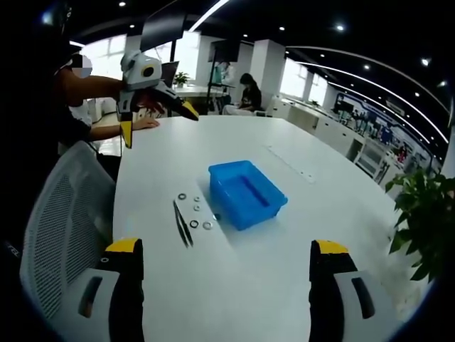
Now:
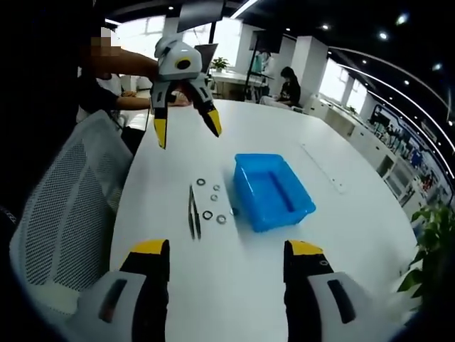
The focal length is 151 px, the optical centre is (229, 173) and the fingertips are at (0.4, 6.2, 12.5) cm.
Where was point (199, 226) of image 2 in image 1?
[189, 235]
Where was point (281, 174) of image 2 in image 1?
[252, 176]
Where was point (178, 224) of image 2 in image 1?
[170, 237]
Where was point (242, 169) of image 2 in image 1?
[217, 179]
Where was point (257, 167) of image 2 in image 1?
[230, 174]
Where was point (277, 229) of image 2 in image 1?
[258, 225]
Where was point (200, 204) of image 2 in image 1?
[185, 216]
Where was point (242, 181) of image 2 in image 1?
[218, 189]
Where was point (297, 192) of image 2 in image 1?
[269, 190]
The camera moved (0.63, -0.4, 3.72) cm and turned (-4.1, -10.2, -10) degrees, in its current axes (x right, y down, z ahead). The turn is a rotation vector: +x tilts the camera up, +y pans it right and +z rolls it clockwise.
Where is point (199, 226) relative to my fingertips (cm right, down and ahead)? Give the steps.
Match in image 1: (189, 235)
Lens distortion: too large to triangulate
Estimated depth ≈ 24.3 cm
Right of the camera ≈ -5.1 cm
Down from the camera ≈ 9.0 cm
From the fingertips = (right, down, depth) - fingertips = (-5.1, 9.0, 24.3) - (0.4, 6.2, 12.5) = (-5.5, 2.8, 11.8) cm
Between the fingers? no
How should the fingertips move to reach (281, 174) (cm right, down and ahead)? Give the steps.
Match in image 1: (252, 176)
Lens distortion: small
With the camera's turn undone = (252, 176) rotated by (4.1, 10.2, 10) degrees = (280, 172)
Parallax in y = 172 - 174 = -2 px, too small to triangulate
Estimated depth ≈ 34.9 cm
Right of the camera ≈ 12.6 cm
Down from the camera ≈ 0.1 cm
From the fingertips = (right, down, depth) - fingertips = (12.6, 0.1, 34.9) - (0.4, 6.2, 12.5) = (12.2, -6.1, 22.4) cm
Between the fingers? no
